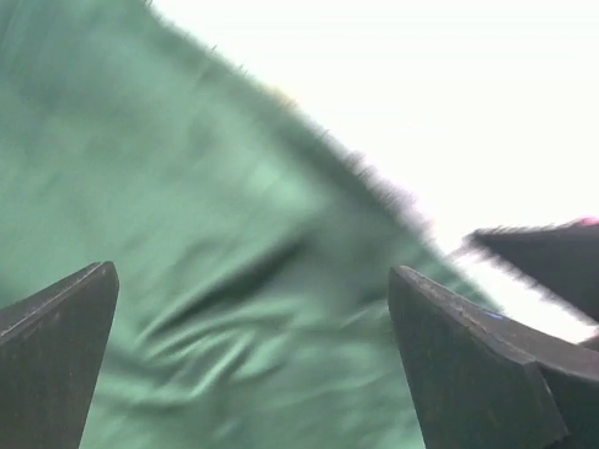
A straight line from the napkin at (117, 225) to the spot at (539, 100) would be 278mm long.
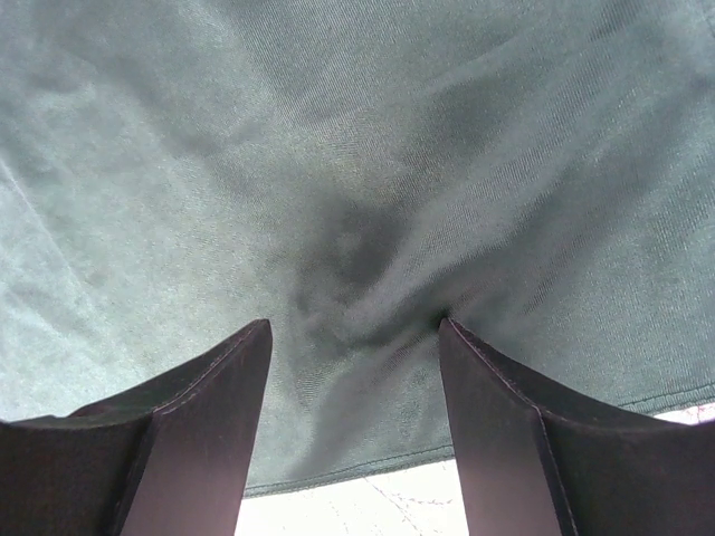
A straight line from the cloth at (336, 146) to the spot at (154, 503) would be 115mm long.
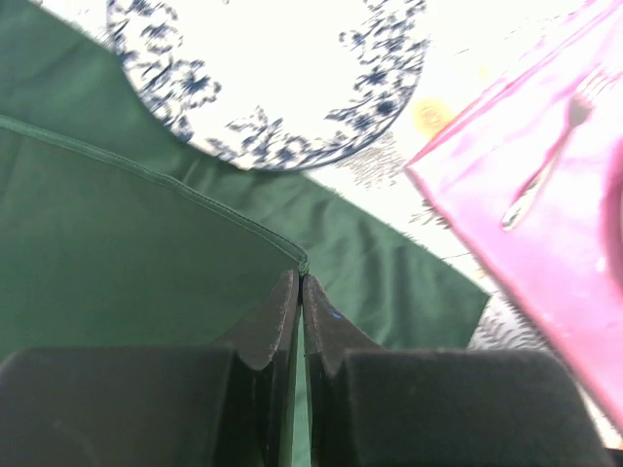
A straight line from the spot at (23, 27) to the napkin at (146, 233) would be 162mm long.
